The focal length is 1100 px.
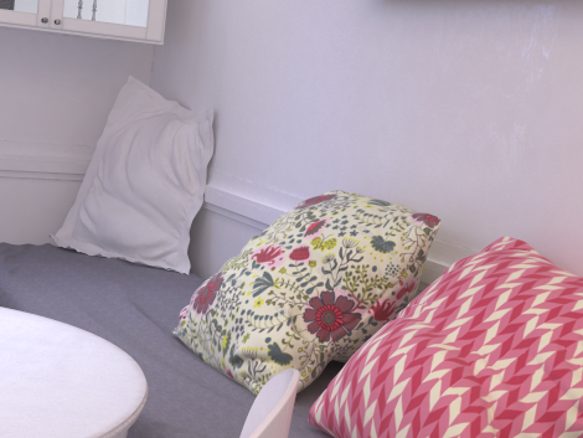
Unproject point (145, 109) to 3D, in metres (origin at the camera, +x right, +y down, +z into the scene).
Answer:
(-0.53, -0.40, 4.04)

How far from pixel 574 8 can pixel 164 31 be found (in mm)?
1926

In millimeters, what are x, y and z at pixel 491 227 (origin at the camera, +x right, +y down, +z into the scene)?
(451, 19, 2467)

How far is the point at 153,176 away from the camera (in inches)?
150

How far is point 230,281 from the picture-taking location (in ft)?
8.43

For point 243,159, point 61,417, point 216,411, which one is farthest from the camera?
point 243,159

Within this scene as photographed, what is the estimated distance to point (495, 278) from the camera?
205 centimetres

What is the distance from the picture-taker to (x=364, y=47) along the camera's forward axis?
295 centimetres

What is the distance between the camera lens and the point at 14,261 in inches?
142

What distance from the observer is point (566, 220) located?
226cm

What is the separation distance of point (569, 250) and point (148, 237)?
1.85 meters

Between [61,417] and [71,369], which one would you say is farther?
[71,369]

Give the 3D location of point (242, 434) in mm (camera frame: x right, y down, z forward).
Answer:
(-65, 287, 1478)

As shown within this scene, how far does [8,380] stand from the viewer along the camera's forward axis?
184 centimetres

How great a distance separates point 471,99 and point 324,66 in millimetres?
694

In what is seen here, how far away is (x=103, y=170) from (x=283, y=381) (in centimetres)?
275

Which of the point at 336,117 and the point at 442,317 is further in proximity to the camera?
the point at 336,117

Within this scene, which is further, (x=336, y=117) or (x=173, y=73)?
(x=173, y=73)

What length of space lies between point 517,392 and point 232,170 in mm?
1918

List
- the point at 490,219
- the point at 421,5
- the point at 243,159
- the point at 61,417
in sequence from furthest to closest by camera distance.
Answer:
the point at 243,159 → the point at 421,5 → the point at 490,219 → the point at 61,417

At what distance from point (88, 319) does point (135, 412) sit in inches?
46.6

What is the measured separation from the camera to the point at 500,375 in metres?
1.89

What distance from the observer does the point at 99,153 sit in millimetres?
4053
